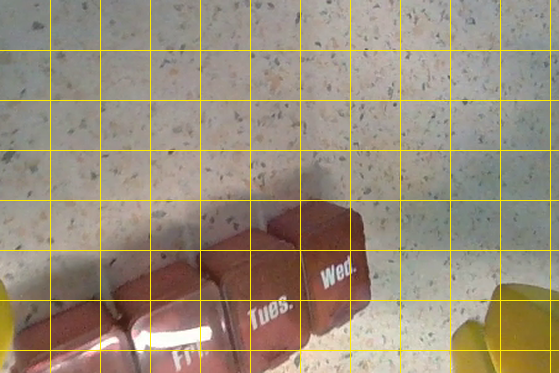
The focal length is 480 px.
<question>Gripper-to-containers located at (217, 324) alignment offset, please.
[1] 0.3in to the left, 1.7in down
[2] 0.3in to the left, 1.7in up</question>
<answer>[1] 0.3in to the left, 1.7in down</answer>
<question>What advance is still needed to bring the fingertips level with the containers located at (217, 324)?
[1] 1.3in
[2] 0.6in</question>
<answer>[1] 1.3in</answer>
